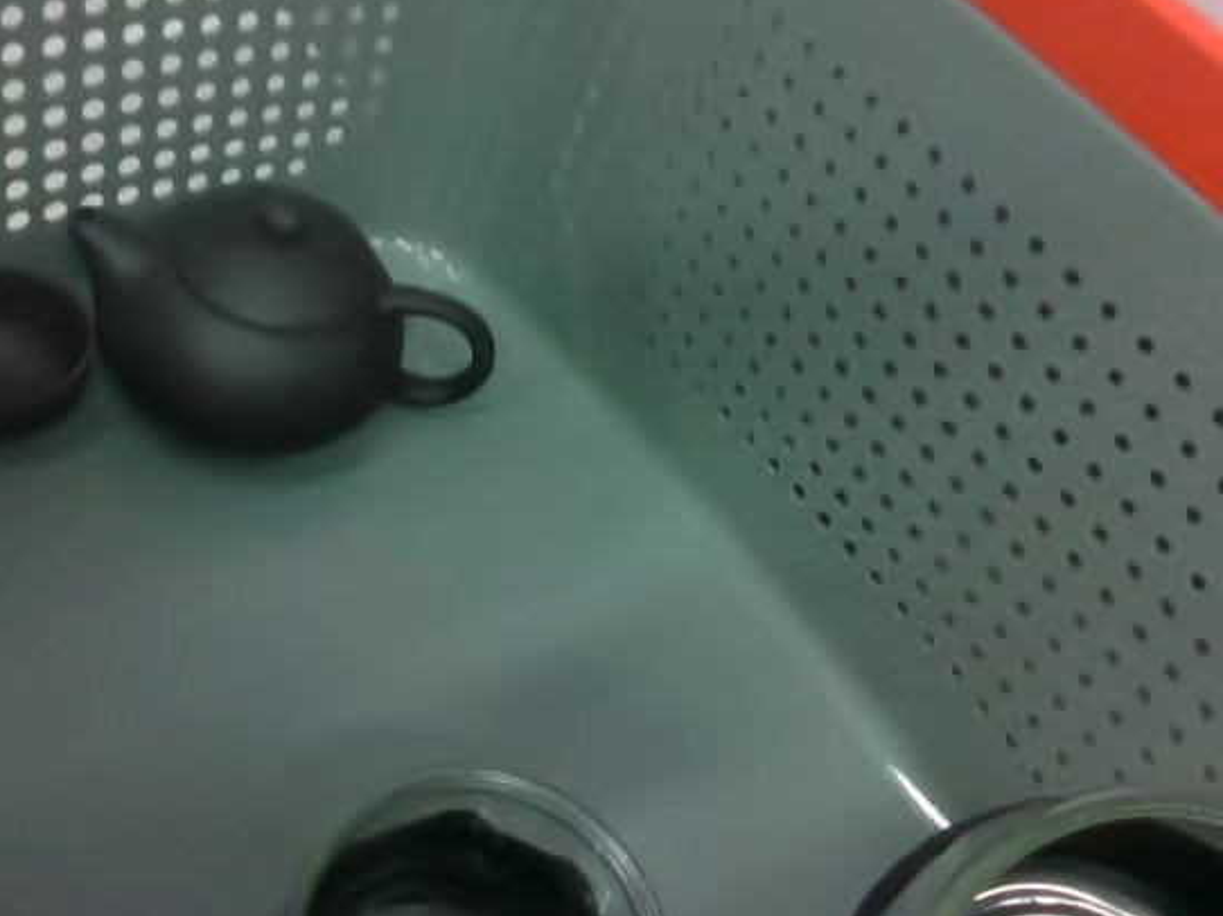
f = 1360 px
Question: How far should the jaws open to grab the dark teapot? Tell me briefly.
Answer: I'd put it at 8.8 cm.

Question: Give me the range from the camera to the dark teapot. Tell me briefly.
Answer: 34.6 cm from the camera.

